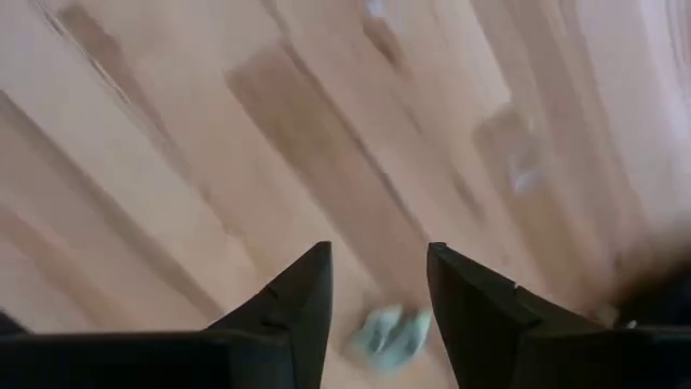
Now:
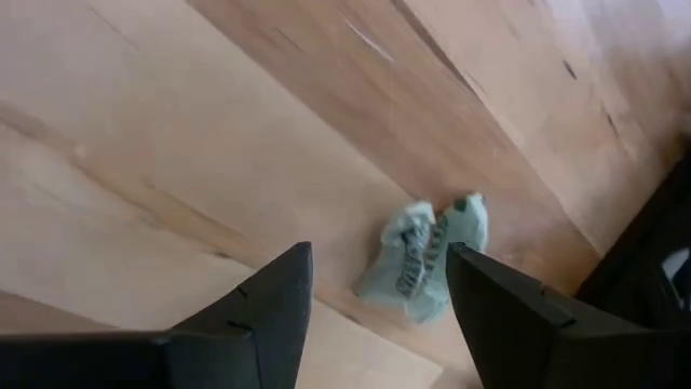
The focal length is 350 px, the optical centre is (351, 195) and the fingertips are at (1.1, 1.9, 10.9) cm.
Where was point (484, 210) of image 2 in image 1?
[425, 323]
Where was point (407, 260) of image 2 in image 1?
[376, 333]
